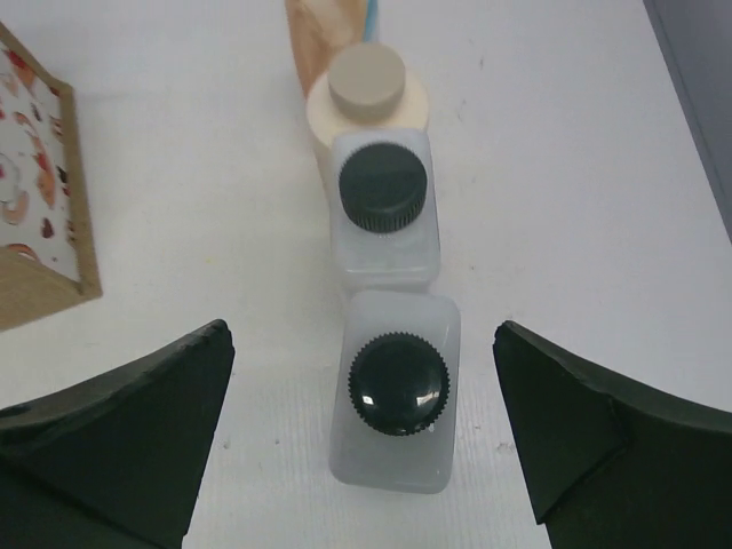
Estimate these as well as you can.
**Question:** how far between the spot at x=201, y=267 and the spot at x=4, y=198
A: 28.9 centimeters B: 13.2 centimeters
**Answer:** B

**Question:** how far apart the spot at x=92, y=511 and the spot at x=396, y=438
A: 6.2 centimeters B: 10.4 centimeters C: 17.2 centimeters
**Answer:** B

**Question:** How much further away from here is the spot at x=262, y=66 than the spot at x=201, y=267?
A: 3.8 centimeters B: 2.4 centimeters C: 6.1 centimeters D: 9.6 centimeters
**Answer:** C

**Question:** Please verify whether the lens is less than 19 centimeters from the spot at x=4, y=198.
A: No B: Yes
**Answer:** A

